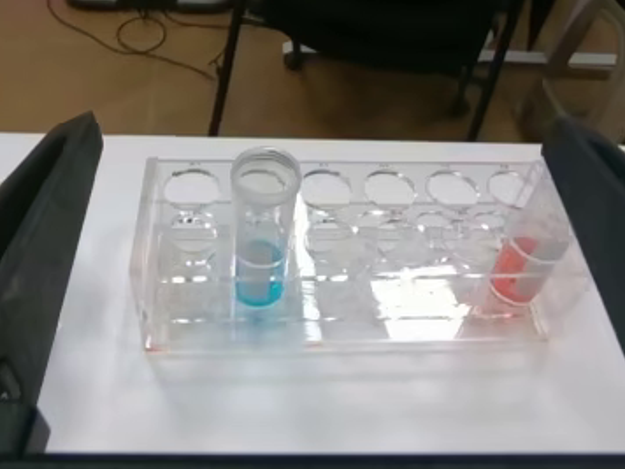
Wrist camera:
The width across the blue tube at column 260, row 232 works out to 1.1 inches.
The blue tube at column 260, row 232 sits 10.2 inches from the camera.
The red tube at column 525, row 259 lies at a distance from the blue tube at column 260, row 232 of about 5.6 inches.
